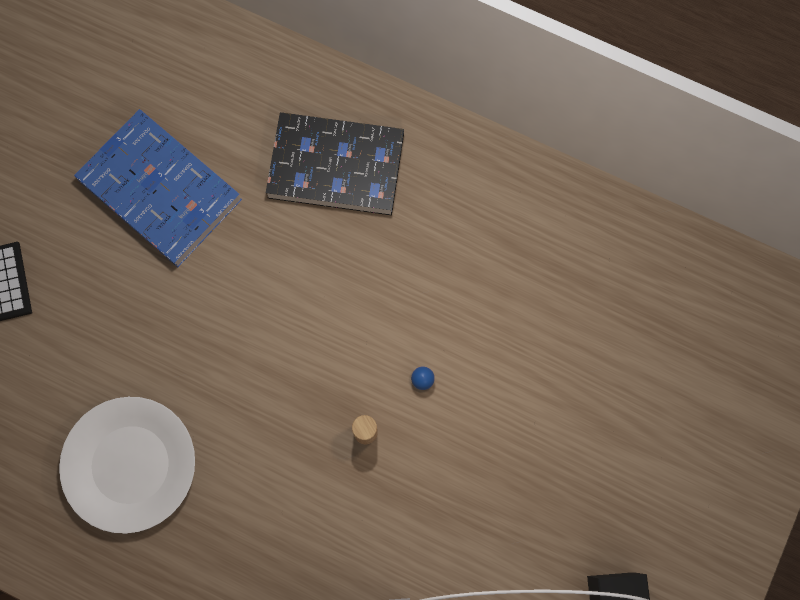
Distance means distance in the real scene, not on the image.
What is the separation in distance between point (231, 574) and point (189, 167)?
27.46 inches

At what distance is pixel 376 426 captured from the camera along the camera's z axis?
1.69 meters

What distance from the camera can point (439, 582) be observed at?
1.72 metres

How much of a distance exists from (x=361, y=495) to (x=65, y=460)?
0.49 meters

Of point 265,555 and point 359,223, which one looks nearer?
point 265,555

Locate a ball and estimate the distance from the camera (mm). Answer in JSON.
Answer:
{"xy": [422, 378], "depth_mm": 1750}

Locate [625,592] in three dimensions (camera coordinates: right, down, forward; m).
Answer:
(0.348, 0.451, 1.621)

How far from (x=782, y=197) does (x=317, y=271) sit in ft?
2.54

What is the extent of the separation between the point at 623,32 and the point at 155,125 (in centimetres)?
145.0

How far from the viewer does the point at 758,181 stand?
64.58 inches

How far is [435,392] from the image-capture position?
1785mm

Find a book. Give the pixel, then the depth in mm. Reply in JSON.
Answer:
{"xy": [158, 187], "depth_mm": 1830}

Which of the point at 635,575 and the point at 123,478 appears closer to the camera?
the point at 635,575

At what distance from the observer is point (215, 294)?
182.0 centimetres

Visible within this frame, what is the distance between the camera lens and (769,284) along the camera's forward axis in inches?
71.99

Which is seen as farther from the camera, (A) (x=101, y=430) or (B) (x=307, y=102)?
(B) (x=307, y=102)

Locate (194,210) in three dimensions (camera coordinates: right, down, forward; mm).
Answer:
(-356, -155, 1821)

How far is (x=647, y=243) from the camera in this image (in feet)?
6.05

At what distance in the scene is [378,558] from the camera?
172.5 cm
